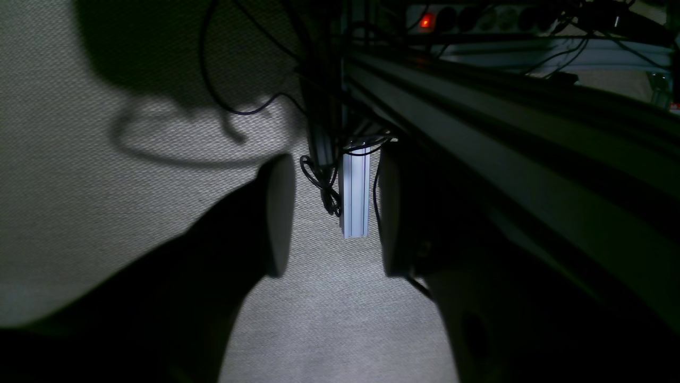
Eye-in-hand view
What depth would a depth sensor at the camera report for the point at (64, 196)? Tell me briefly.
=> Roughly 0.606 m from the viewpoint.
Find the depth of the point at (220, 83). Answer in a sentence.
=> Its depth is about 0.558 m.
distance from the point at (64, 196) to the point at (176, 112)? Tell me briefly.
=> 0.314 m
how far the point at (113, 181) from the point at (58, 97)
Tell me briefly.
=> About 0.179 m apart.
